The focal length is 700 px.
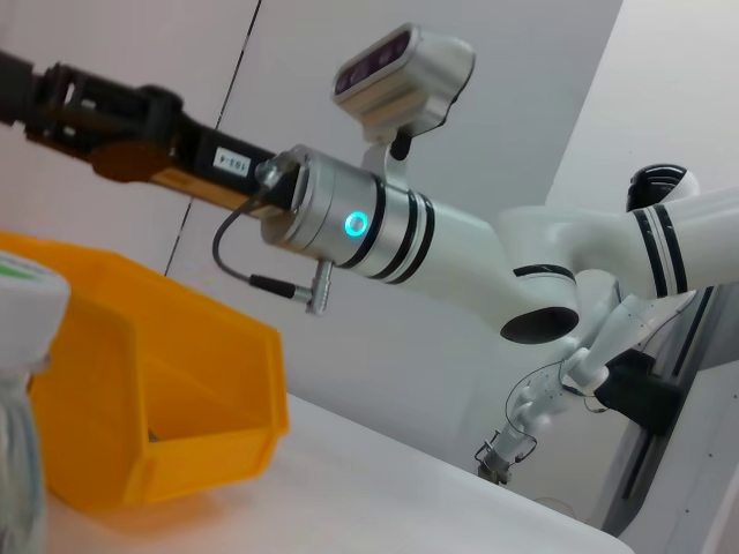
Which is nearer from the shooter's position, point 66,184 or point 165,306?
point 165,306

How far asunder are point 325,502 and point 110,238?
0.388m

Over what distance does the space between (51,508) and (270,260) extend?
0.479 m

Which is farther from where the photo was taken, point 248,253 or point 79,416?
point 248,253

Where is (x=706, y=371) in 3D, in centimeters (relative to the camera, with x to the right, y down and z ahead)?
(89.4, 23.7, 184.6)

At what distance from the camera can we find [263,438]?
1.567 ft

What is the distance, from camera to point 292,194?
444 millimetres

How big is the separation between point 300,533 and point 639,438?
168.8cm

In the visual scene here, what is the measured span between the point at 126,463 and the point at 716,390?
1.790 m

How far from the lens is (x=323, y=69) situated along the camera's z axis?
0.836 metres

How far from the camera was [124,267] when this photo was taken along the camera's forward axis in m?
0.570

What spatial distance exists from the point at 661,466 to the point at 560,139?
4.500 feet

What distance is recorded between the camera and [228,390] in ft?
1.672

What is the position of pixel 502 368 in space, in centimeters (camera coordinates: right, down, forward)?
(47.9, 30.2, 239.5)

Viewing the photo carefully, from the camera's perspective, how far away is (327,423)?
0.763 meters

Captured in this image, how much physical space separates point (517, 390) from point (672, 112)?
107.7 cm

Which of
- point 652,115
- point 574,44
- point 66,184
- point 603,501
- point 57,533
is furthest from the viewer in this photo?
point 652,115

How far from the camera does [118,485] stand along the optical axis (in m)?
0.387

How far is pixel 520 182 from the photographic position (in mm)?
806

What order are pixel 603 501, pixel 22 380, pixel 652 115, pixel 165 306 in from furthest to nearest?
1. pixel 652 115
2. pixel 603 501
3. pixel 165 306
4. pixel 22 380

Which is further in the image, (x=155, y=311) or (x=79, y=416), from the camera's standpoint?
(x=155, y=311)

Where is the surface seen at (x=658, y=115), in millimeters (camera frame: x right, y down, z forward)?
(971, -538, 2323)

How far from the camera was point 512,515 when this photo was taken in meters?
0.688
